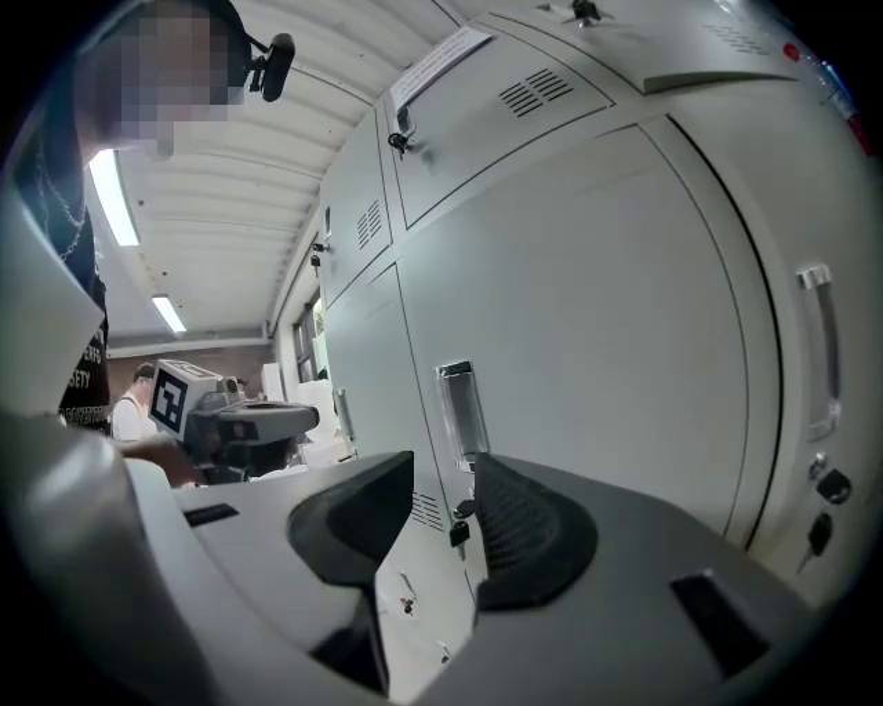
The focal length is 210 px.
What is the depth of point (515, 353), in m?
0.164
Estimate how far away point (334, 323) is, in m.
0.398
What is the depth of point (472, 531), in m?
0.200
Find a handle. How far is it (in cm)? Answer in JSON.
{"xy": [460, 410], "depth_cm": 19.9}
